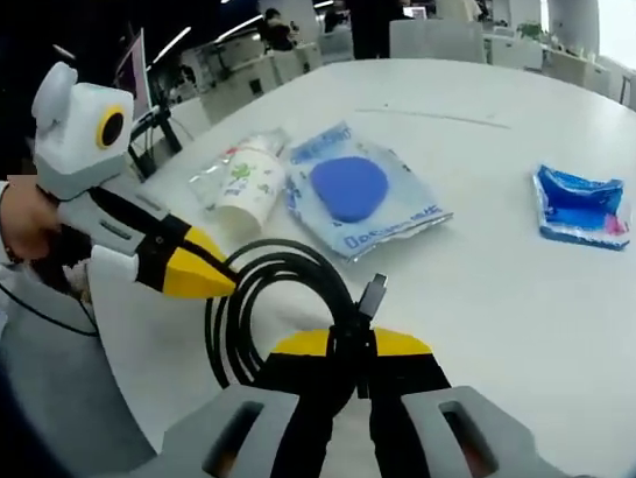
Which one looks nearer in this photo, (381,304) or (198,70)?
(381,304)

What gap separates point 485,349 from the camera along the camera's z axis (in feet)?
0.401

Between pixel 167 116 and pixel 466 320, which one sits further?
pixel 167 116

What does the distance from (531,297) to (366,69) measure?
84.4 cm

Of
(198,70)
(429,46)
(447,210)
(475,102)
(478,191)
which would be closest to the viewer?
(447,210)

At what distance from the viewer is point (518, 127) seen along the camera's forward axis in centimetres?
26.1

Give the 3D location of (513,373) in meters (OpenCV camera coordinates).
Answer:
(0.120, 0.091, 0.103)

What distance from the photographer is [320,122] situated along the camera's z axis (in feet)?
1.370

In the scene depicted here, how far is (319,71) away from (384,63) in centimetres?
27.6

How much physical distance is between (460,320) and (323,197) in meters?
0.175

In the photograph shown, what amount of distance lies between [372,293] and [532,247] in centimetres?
15.3

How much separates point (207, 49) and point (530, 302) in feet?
18.638

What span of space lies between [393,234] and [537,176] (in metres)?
0.161

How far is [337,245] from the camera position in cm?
19.2

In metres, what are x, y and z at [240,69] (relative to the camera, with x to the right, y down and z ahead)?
(-1.665, -3.327, 3.916)

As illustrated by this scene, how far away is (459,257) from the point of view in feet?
0.567

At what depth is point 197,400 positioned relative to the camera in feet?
0.496

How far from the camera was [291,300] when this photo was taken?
7.66 inches

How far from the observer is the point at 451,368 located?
0.124 m

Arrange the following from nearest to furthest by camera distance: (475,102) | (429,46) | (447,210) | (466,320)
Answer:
1. (466,320)
2. (447,210)
3. (475,102)
4. (429,46)

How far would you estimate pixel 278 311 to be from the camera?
0.191 meters

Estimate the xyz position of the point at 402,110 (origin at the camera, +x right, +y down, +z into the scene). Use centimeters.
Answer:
(14.7, -22.8, 37.6)
